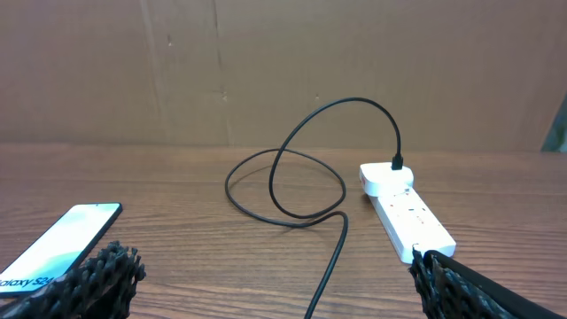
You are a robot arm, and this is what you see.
estimated depth of pixel <407, 250> = 321 mm.
pixel <93, 173> observed depth = 544 mm.
more distant: pixel <208, 138> or pixel <20, 241> = Pixel <208, 138>.
pixel <221, 83> depth from viewpoint = 588 mm.
pixel <208, 138> distance from pixel <20, 241> = 360 mm.
